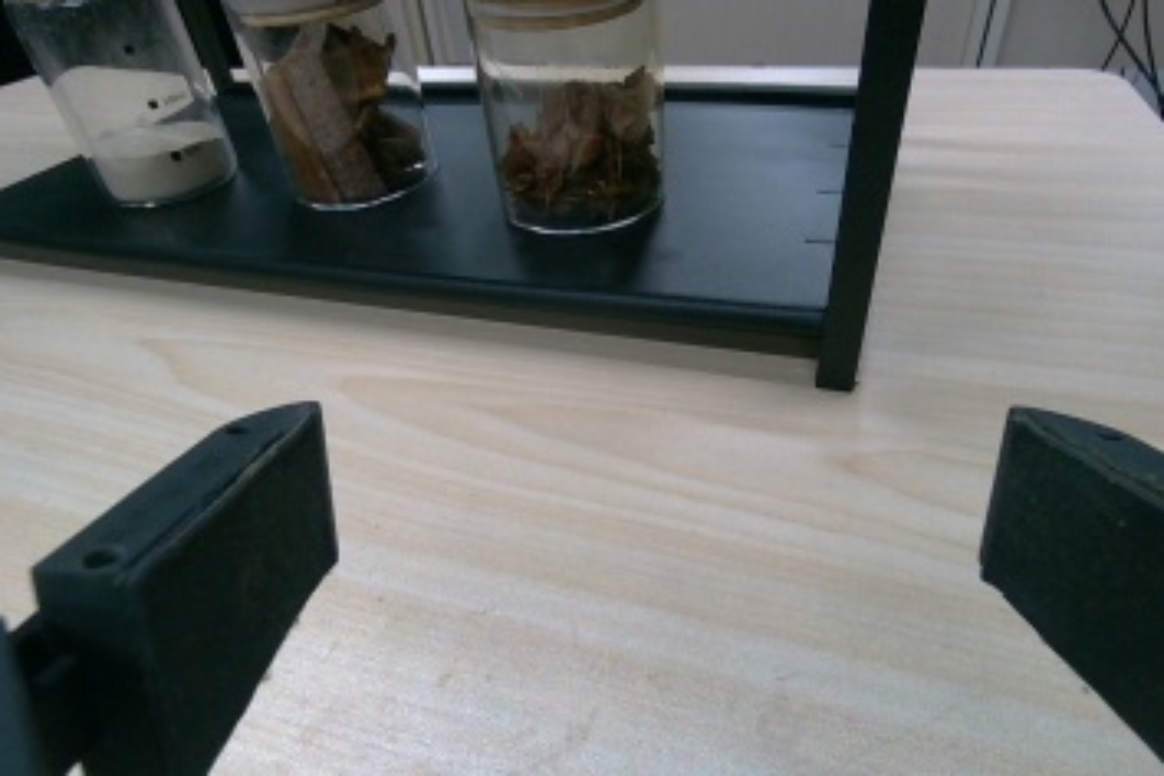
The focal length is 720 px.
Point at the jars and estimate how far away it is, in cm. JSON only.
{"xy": [139, 87], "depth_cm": 28.7}
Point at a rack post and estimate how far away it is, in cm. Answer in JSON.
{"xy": [873, 185], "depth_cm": 15.9}
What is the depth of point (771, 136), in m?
0.31
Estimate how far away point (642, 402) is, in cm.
19.9
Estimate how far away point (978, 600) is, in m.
0.14
